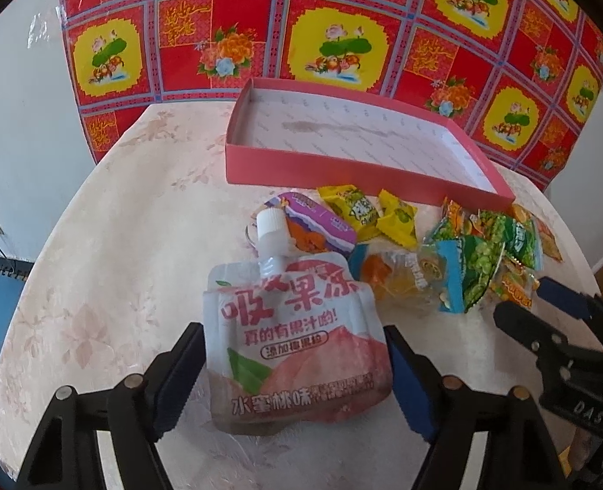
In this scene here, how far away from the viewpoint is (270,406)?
0.076 metres

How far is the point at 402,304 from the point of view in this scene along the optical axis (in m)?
0.135

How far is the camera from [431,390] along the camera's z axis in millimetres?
66

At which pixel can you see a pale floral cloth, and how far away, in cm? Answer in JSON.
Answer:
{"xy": [107, 286], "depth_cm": 11.7}

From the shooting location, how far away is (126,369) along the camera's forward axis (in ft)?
0.310

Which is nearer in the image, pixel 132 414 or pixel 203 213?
pixel 132 414

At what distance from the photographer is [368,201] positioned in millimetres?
169

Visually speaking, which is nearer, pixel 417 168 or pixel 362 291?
pixel 362 291

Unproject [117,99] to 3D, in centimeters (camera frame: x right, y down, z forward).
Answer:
(-24.5, -20.2, 25.3)

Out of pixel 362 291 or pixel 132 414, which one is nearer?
pixel 132 414

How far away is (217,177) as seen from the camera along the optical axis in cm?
18.7

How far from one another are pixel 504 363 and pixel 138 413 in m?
0.201

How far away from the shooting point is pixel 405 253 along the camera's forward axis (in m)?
0.138

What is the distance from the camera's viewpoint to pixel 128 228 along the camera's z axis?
0.144 m

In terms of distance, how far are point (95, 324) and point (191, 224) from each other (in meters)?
0.085

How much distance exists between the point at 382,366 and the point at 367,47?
318 millimetres

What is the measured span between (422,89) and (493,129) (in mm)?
146

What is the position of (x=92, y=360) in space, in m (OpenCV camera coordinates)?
(-0.102, 0.056, 0.090)
